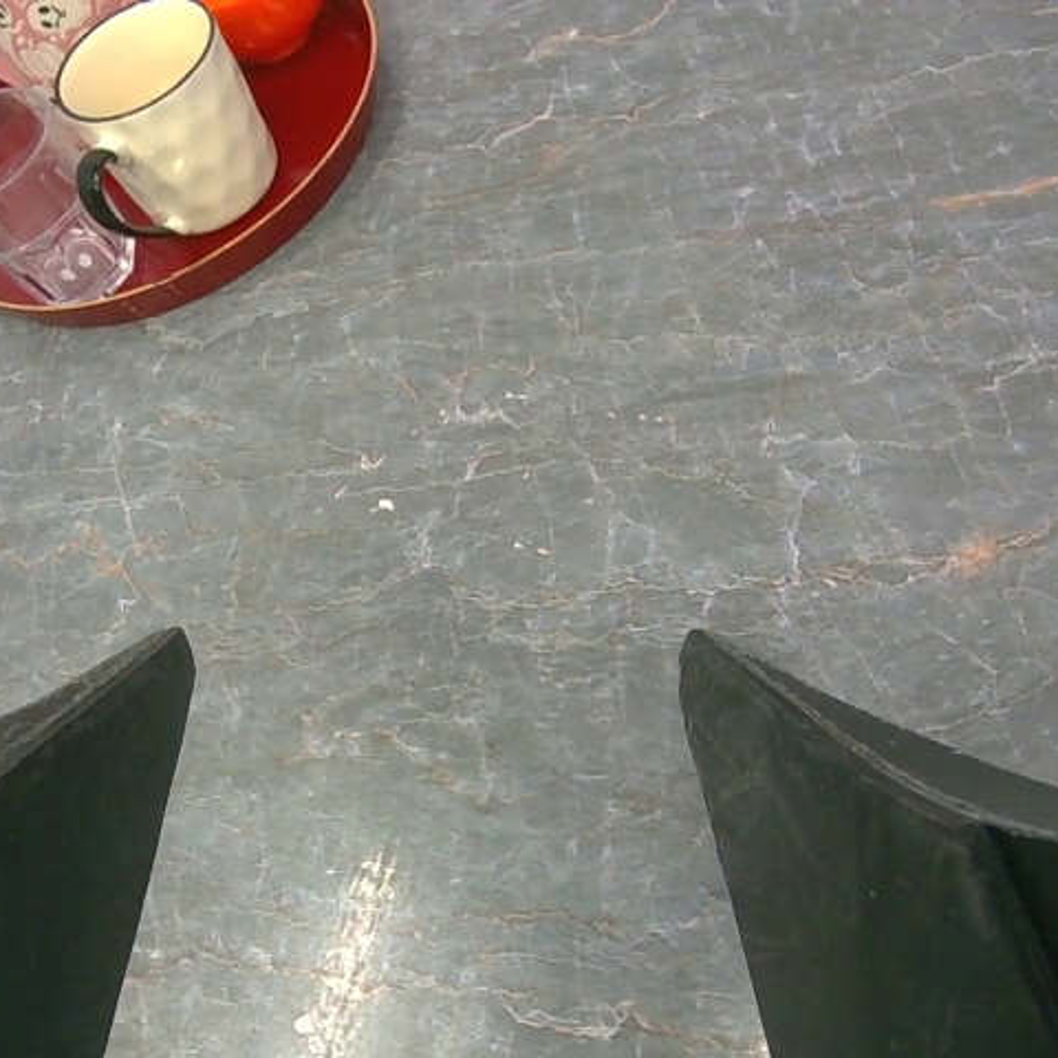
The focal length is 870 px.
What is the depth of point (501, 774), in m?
0.319
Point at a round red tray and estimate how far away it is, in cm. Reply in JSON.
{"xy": [314, 93], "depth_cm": 51.2}
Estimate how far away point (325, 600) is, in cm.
37.0
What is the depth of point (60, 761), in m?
0.099
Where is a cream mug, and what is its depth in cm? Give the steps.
Location: (153, 89)
Endpoints: (91, 145), (250, 92)
Span in pixels = √((250 − 91)² + (145 − 92)²) = 168 px
Physical span ≈ 8.5 cm
Depth = focal length × physical span / span in pixels = 870 × 8.5 / 168 = 44.0 cm
